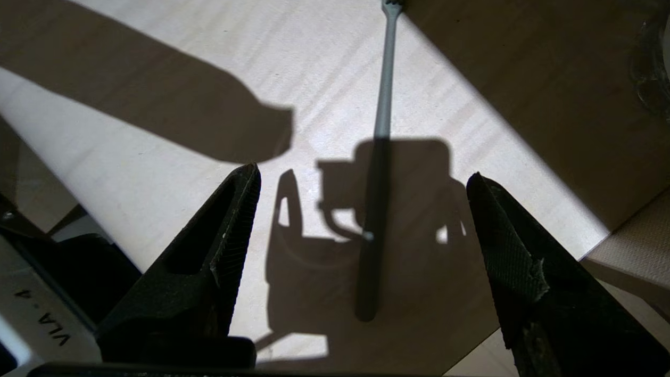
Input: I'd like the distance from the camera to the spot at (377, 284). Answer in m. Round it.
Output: 0.18 m
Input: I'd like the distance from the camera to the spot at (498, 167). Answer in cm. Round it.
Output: 17 cm
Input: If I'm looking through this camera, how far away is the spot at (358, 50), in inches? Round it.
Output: 7 in
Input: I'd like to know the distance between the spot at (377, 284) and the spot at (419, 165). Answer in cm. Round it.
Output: 6 cm
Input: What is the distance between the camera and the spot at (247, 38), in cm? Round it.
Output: 18 cm
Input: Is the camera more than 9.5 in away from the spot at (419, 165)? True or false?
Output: false
